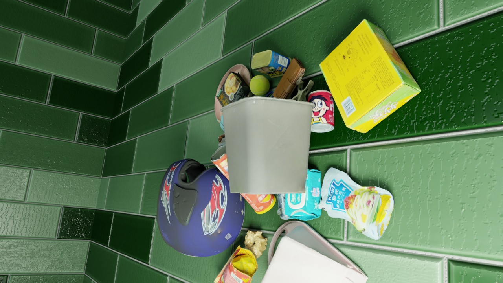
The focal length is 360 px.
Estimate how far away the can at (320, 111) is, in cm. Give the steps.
Edges: (319, 90), (324, 132)
True size ≈ 11.0 cm
Size in the image = √((324 - 319)² + (132 - 90)²) = 42 px
Depth = focal length · true size / size in the image = 360 · 11.0 / 42 = 94.3 cm
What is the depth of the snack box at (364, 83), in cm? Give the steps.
Edges: (340, 43), (388, 116)
True size ≈ 19.9 cm
Size in the image = √((388 - 340)² + (116 - 43)²) = 87 px
Depth = focal length · true size / size in the image = 360 · 19.9 / 87 = 82.3 cm
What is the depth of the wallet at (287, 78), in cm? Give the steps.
Edges: (298, 59), (277, 98)
True size ≈ 12.9 cm
Size in the image = √((298 - 277)² + (98 - 59)²) = 44 px
Depth = focal length · true size / size in the image = 360 · 12.9 / 44 = 105.5 cm
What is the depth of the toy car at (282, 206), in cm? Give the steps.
Edges: (279, 193), (284, 220)
True size ≈ 7.2 cm
Size in the image = √((284 - 279)² + (220 - 193)²) = 27 px
Depth = focal length · true size / size in the image = 360 · 7.2 / 27 = 96.0 cm
